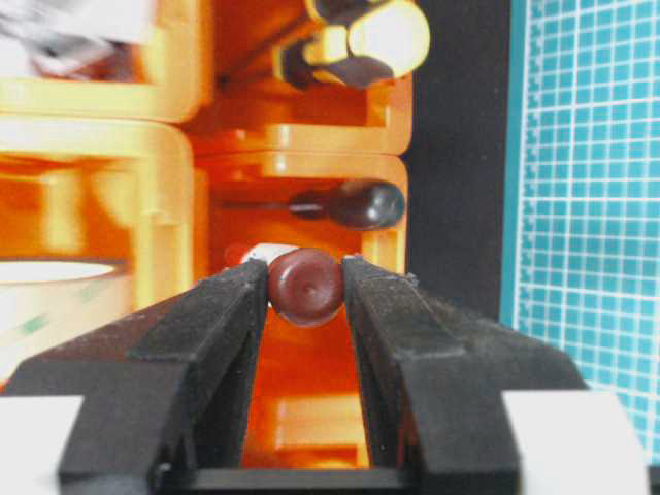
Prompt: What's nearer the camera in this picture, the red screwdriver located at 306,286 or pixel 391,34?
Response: The red screwdriver located at 306,286.

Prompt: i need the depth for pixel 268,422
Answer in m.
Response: 0.247 metres.

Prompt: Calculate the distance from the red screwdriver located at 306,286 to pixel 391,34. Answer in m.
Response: 0.105 metres.

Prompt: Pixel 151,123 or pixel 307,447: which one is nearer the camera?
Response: Pixel 151,123.

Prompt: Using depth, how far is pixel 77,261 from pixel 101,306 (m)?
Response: 0.026 metres.

